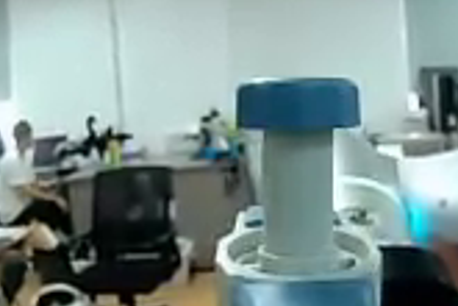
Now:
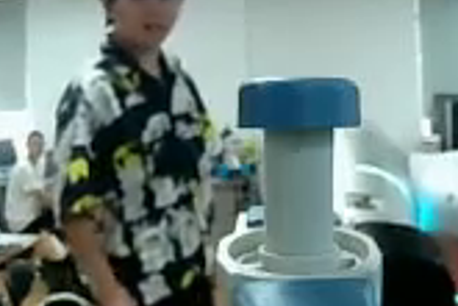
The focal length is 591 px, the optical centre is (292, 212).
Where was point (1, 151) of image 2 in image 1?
out of view
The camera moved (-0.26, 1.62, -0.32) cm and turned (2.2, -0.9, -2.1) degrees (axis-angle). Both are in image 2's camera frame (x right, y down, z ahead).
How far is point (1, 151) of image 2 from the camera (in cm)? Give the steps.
Same point in image 1: out of view, so can't triangulate
Estimated depth: about 521.4 cm
